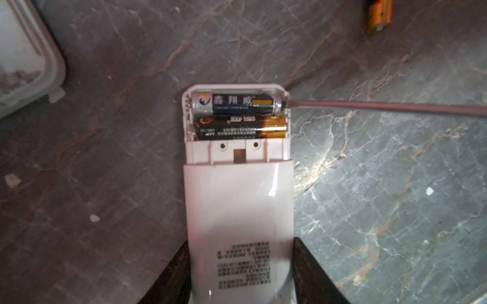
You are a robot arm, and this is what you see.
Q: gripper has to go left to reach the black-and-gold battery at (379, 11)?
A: Nope
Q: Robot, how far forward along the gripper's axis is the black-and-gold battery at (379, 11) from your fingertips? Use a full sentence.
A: The axial distance from the jaws to the black-and-gold battery at (379, 11) is 0.043 m.
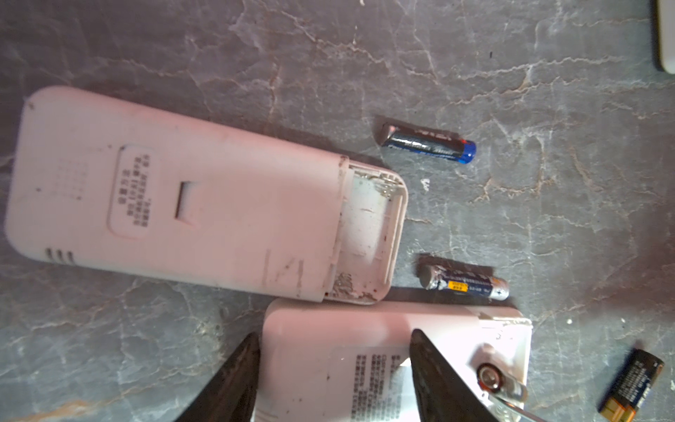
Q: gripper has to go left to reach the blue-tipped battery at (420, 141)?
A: Nope
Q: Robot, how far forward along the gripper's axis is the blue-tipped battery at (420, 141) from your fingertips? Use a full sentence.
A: The axial distance from the jaws to the blue-tipped battery at (420, 141) is 0.040 m.
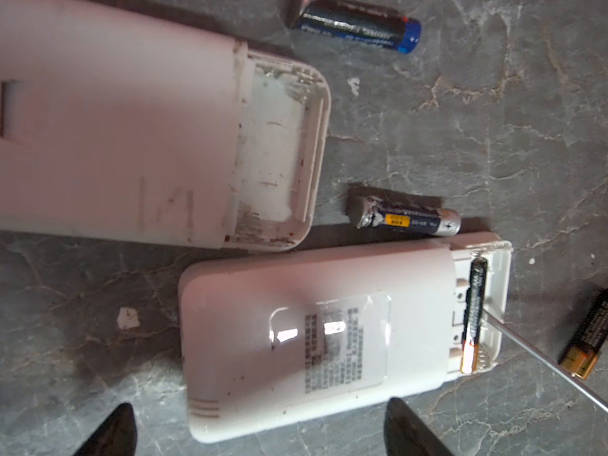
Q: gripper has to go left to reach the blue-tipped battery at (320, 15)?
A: Nope
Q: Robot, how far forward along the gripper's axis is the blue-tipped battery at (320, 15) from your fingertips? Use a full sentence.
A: The axial distance from the jaws to the blue-tipped battery at (320, 15) is 0.055 m.
